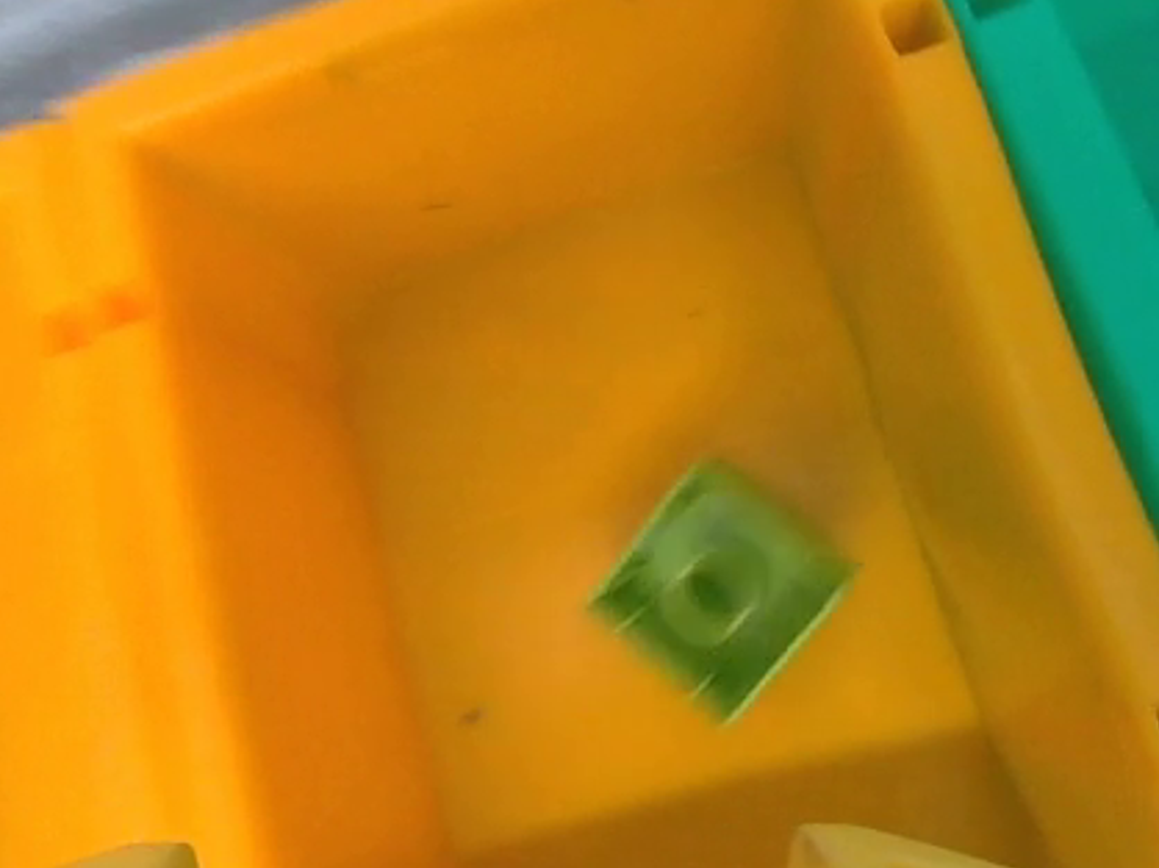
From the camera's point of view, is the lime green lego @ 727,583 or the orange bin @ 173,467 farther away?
the lime green lego
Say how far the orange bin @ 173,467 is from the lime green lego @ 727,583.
~8.9 cm
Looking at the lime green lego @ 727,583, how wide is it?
~3.0 cm
